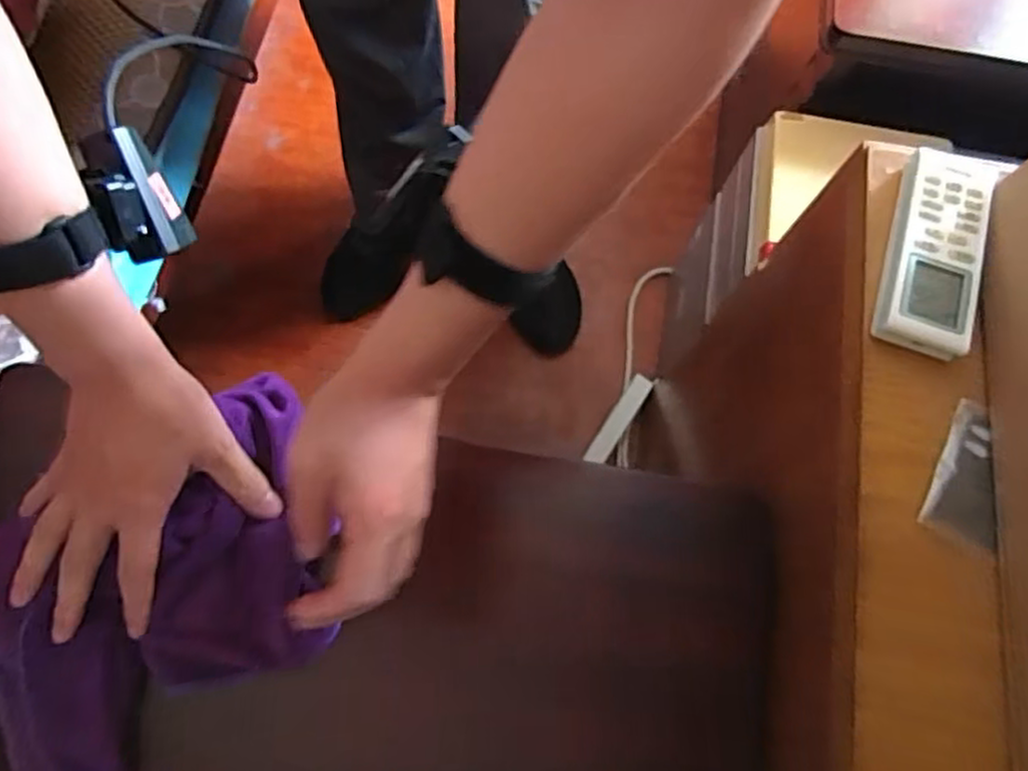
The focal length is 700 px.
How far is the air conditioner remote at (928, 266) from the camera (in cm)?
39.5
